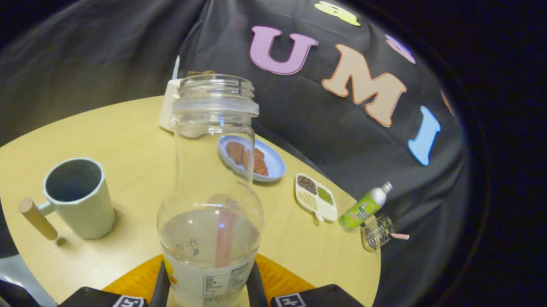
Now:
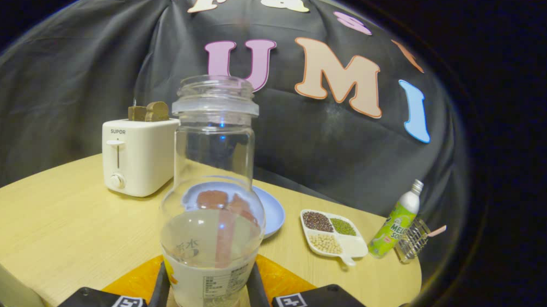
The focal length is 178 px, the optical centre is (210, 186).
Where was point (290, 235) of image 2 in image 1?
[285, 186]
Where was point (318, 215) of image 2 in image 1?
[309, 180]
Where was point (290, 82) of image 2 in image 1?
[320, 76]
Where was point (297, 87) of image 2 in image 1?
[324, 81]
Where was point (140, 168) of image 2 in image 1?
hidden
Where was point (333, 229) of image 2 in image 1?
[317, 193]
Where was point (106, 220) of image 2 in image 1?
[162, 154]
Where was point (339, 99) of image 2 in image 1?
[357, 101]
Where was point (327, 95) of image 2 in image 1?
[348, 95]
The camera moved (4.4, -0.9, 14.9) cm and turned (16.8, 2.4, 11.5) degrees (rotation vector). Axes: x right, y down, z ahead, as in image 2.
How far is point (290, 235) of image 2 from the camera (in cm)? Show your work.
Match in image 1: (285, 186)
Lens distortion: too large to triangulate
Depth by eye ≈ 28.3 cm
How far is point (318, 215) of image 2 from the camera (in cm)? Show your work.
Match in image 1: (309, 180)
Lens distortion: too large to triangulate
Depth by eye ≈ 32.7 cm
